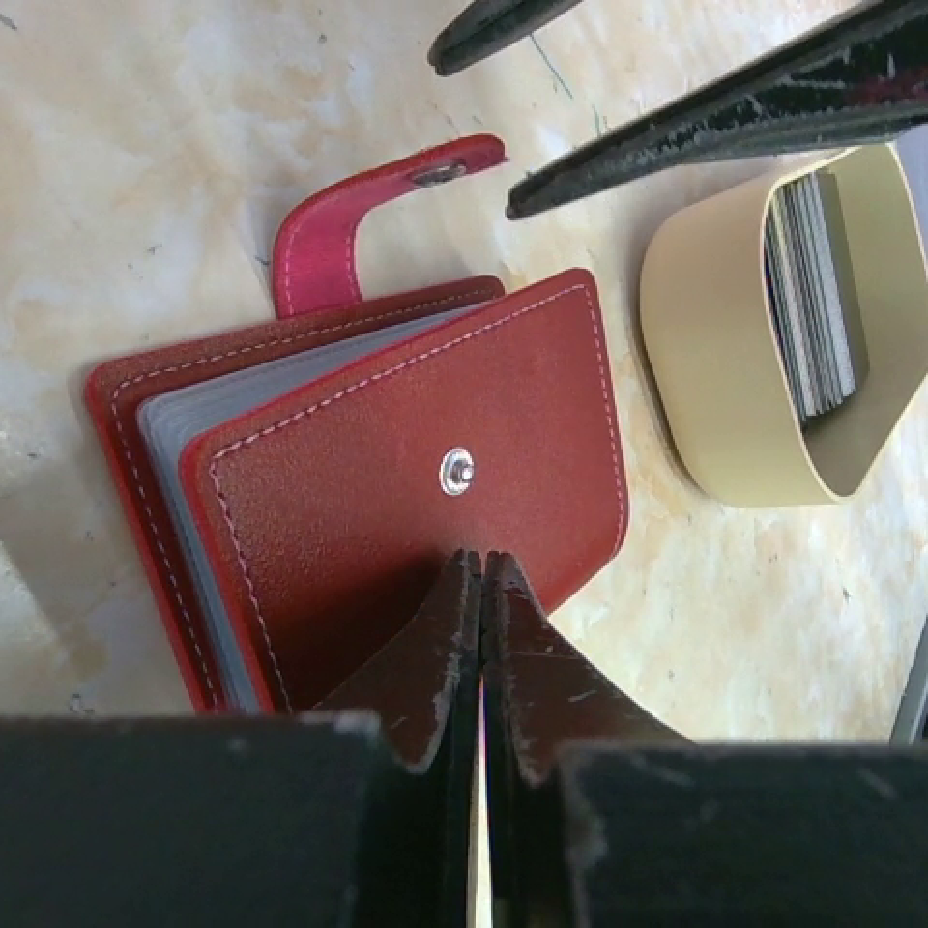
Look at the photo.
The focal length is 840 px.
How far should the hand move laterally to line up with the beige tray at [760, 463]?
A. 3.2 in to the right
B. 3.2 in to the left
A
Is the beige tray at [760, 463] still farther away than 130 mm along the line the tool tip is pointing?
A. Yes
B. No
B
